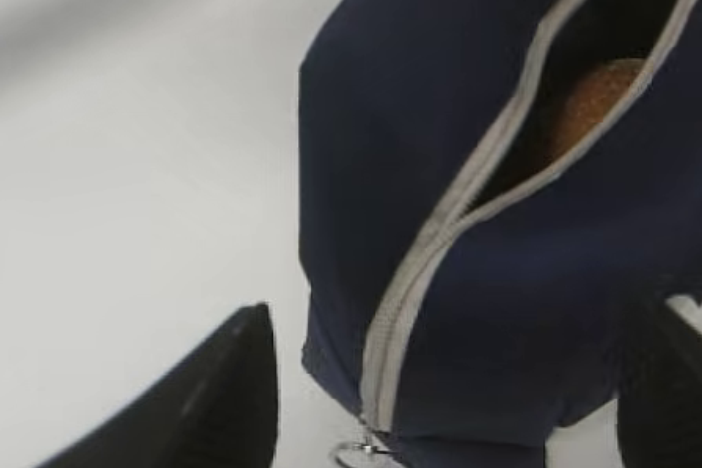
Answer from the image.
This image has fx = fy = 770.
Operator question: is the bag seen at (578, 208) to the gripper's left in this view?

no

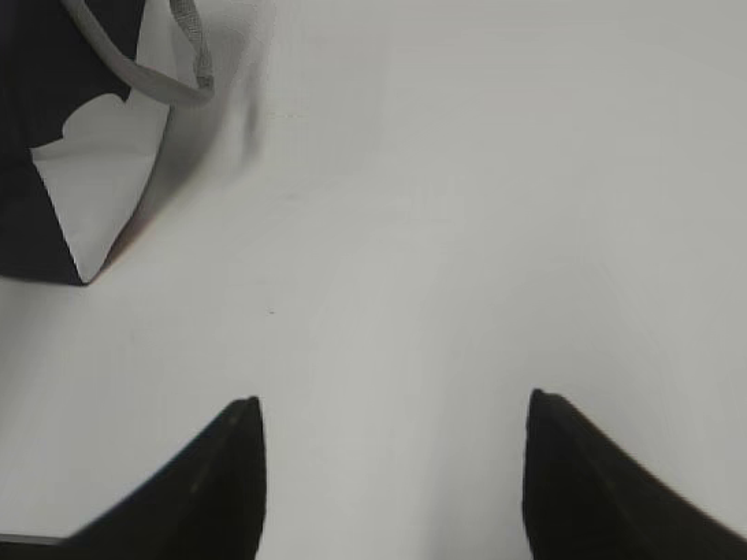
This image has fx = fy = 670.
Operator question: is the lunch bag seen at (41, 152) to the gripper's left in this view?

yes

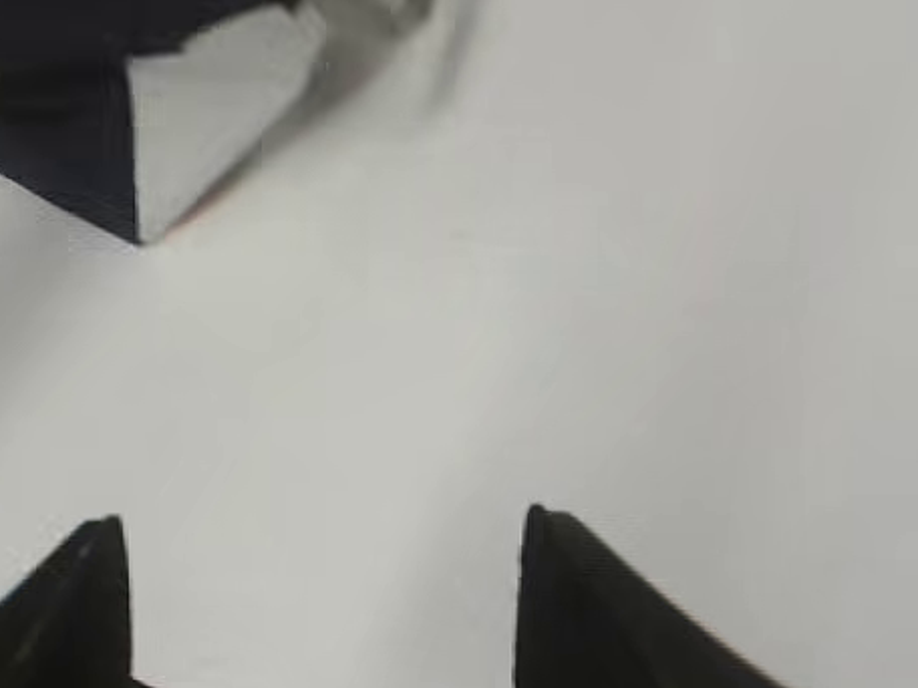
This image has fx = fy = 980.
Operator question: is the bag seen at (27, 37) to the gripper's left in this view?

yes

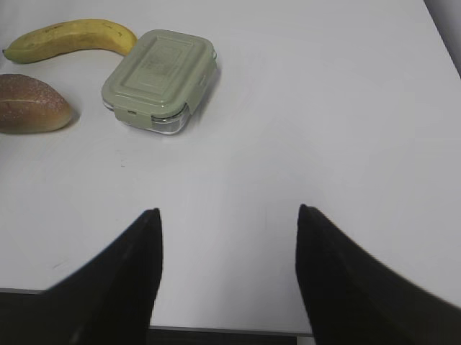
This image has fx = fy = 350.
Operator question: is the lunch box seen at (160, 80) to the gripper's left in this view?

yes

